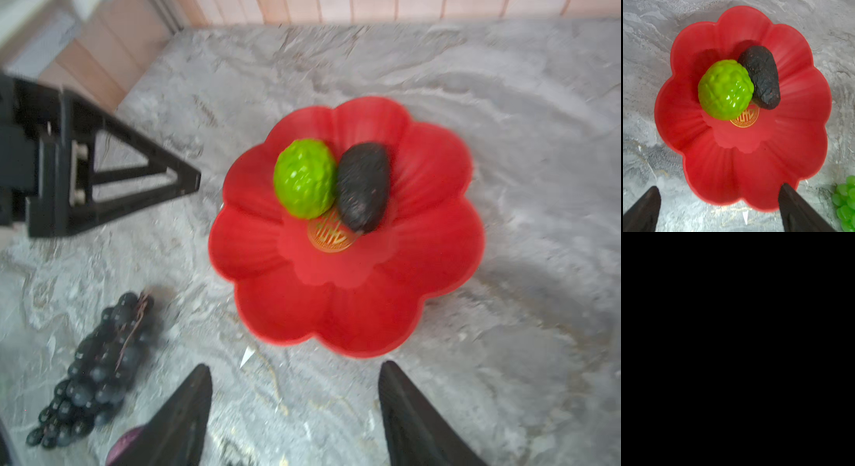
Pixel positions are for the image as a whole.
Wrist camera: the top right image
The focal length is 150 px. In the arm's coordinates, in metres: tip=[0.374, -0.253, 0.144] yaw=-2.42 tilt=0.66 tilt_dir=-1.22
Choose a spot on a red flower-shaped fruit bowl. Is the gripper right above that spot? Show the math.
Red flower-shaped fruit bowl: pixel (741, 173)
Going straight down, the gripper lands at: (697, 164)
Gap right in the image ≈ 0.064 m
Gap up in the image ≈ -0.018 m
Image right, in the arm's axes = (cos(yaw), sin(yaw)) = (cos(-2.42), sin(-2.42)) = (-0.751, -0.661)
Image up, in the arm's axes = (-sin(yaw), cos(yaw)) = (0.661, -0.751)
Move = gap right × image right + gap up × image up = 0.064 × (-0.751, -0.661) + (-0.018) × (0.661, -0.751) = (-0.060, -0.029) m
Target = tip + move = (0.374, -0.253) + (-0.060, -0.029) = (0.314, -0.282) m
Distance to move = √((-0.060)² + (-0.029)²) = 0.067 m
Lined up (within 0.02 m)? 0.067 ≥ 0.02, so no
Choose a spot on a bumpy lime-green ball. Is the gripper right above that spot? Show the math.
Bumpy lime-green ball: pixel (725, 90)
Going straight down, the gripper lands at: (697, 164)
Gap right in the image ≈ 0.027 m
Gap up in the image ≈ 0.079 m
Image right, in the arm's axes = (cos(yaw), sin(yaw)) = (cos(-2.42), sin(-2.42)) = (-0.751, -0.661)
Image up, in the arm's axes = (-sin(yaw), cos(yaw)) = (0.661, -0.751)
Move = gap right × image right + gap up × image up = 0.027 × (-0.751, -0.661) + 0.079 × (0.661, -0.751) = (0.032, -0.077) m
Target = tip + move = (0.374, -0.253) + (0.032, -0.077) = (0.406, -0.330) m
Distance to move = √(0.032² + (-0.077)²) = 0.083 m
Lined up (within 0.02 m)? 0.083 ≥ 0.02, so no
